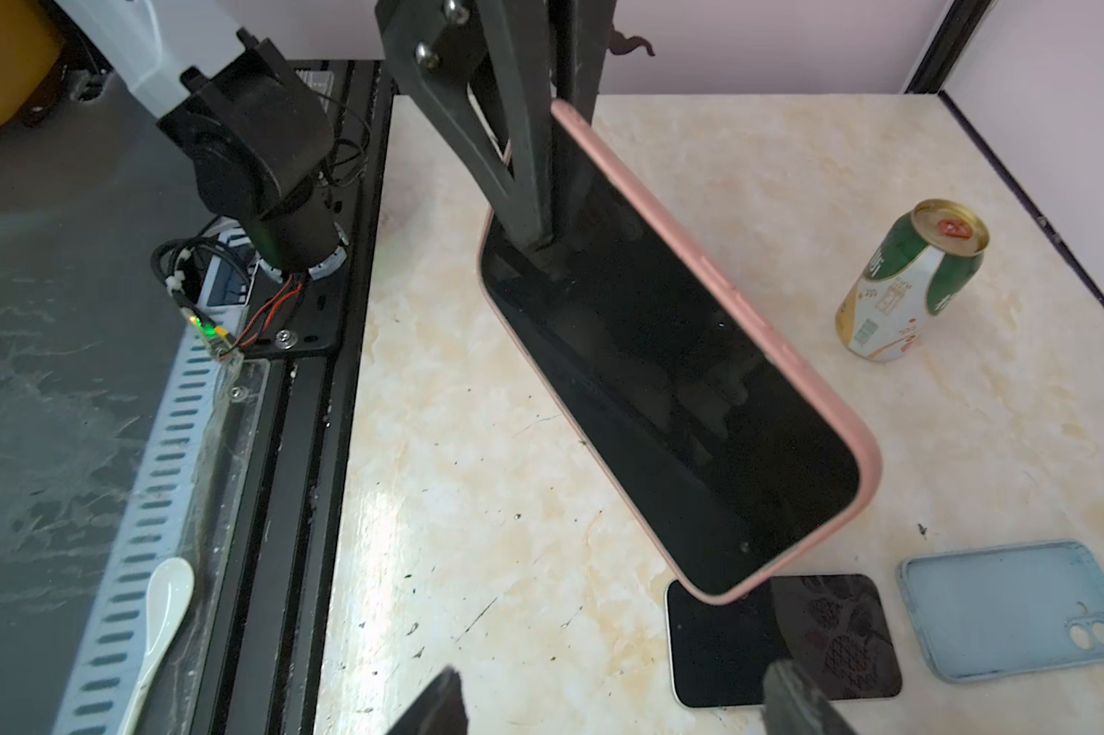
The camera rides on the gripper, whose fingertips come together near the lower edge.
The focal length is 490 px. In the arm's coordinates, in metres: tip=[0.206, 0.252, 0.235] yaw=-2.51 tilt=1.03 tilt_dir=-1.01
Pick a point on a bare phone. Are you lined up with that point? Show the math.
Bare phone: at (721, 649)
Spot straight below the gripper: (573, 730)
Offset right in the image ≈ 0.090 m
Offset up in the image ≈ 0.041 m
Image right, in the arm's axes = (cos(yaw), sin(yaw)) = (cos(-2.51), sin(-2.51)) = (-0.807, -0.590)
Image up, in the arm's axes = (-sin(yaw), cos(yaw)) = (0.590, -0.807)
Move = offset right · image right + offset up · image up = 0.090 · (-0.807, -0.590) + 0.041 · (0.590, -0.807) = (-0.048, -0.086) m
New position = tip + move = (0.206, 0.252) + (-0.048, -0.086) = (0.158, 0.166) m
Distance to move = √((-0.048)² + (-0.086)²) = 0.098 m
Lined up (within 0.02 m)? 0.098 ≥ 0.02, so no
